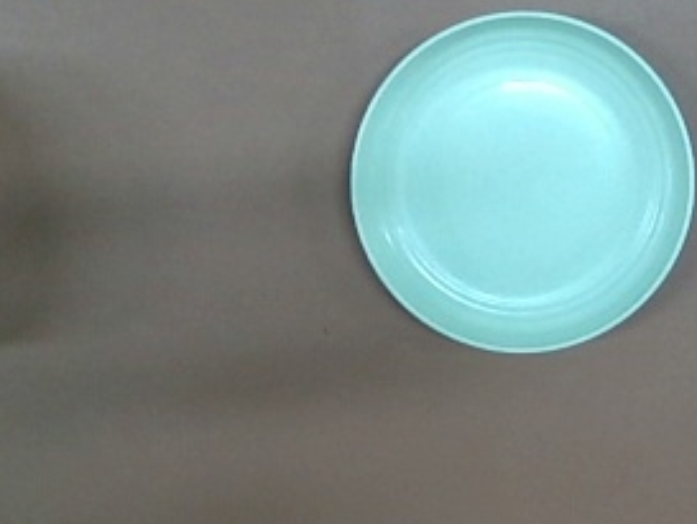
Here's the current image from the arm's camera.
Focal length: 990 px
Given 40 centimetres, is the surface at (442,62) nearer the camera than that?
No
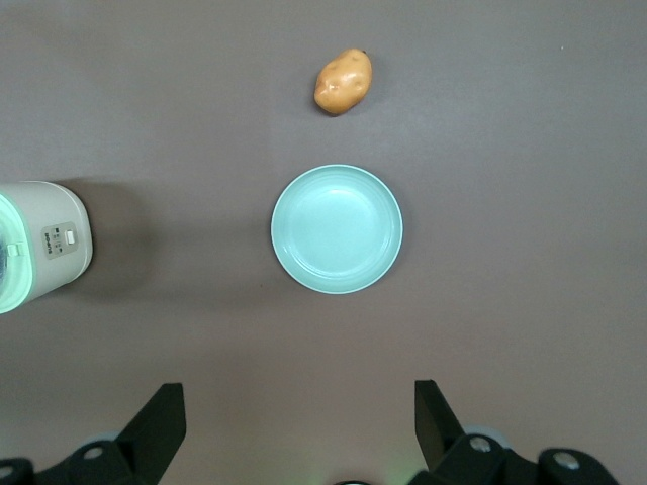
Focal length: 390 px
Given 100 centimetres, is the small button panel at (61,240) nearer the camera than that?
Yes
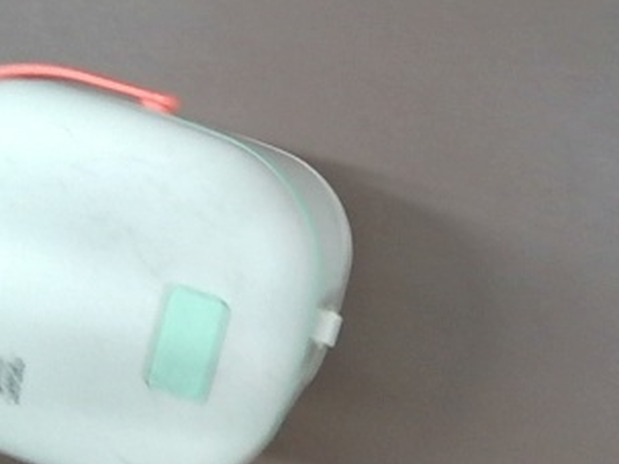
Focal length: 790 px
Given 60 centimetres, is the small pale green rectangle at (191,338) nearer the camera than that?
Yes
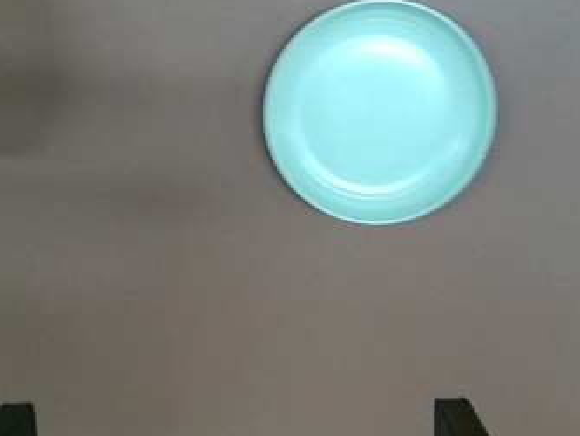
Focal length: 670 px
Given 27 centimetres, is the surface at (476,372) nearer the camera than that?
No
